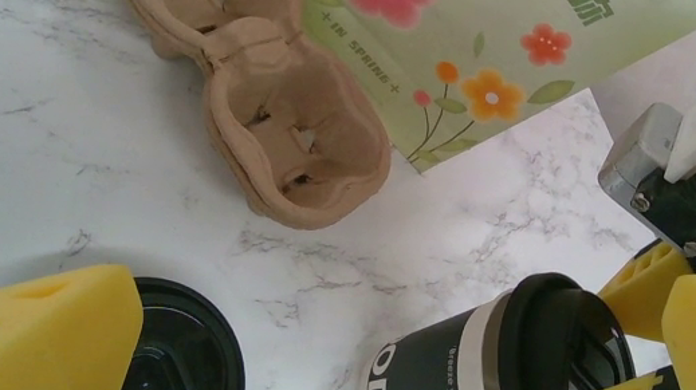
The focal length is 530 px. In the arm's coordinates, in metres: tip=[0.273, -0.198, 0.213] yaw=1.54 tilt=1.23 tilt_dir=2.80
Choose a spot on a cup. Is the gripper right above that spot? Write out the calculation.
Cup: at (494, 378)
Where the gripper would land: (133, 389)
Error right in the picture: about 0.125 m
Error up in the picture: about 0.012 m
Picture right, in the arm's axes = (cos(yaw), sin(yaw)) = (cos(1.54), sin(1.54)) = (0.031, 1.000)
Picture up, in the arm's axes = (-sin(yaw), cos(yaw)) = (-1.000, 0.031)
Move = error right * picture right + error up * picture up = 0.125 * (0.031, 1.000) + 0.012 * (-1.000, 0.031) = (-0.008, 0.125) m
Goal = tip + move = (0.273, -0.198) + (-0.008, 0.125) = (0.265, -0.073) m
Distance to move = sqrt((-0.008)^2 + 0.125^2) = 0.125 m
Lined up (within 0.02 m)? 0.125 >= 0.02, so no
